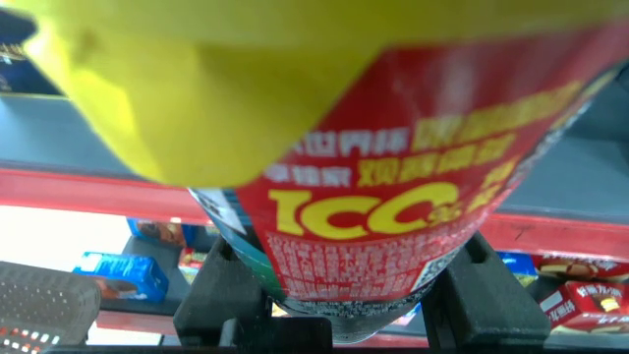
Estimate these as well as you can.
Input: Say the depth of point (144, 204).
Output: 313 mm
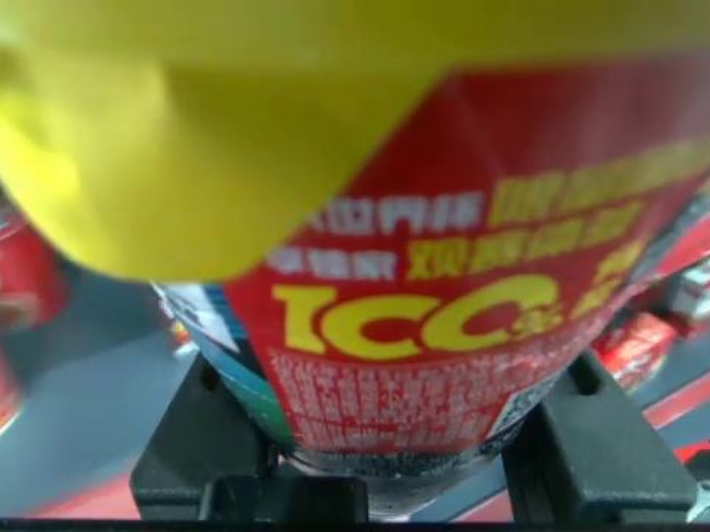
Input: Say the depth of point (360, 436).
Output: 66 mm
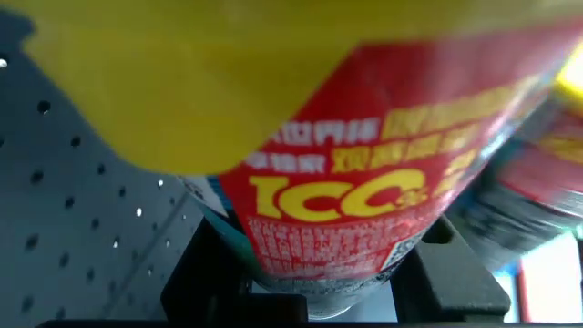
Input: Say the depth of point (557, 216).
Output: 148 mm
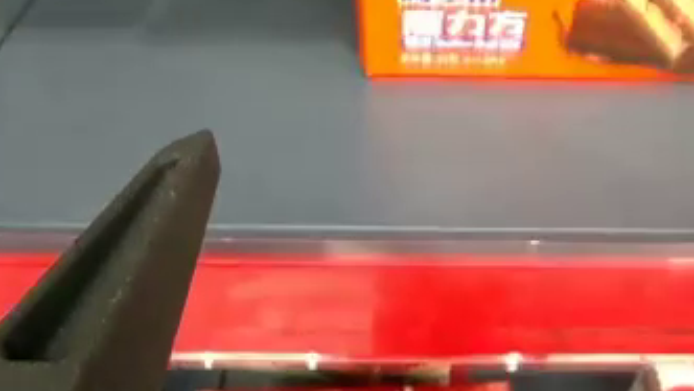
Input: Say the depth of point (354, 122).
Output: 278 mm
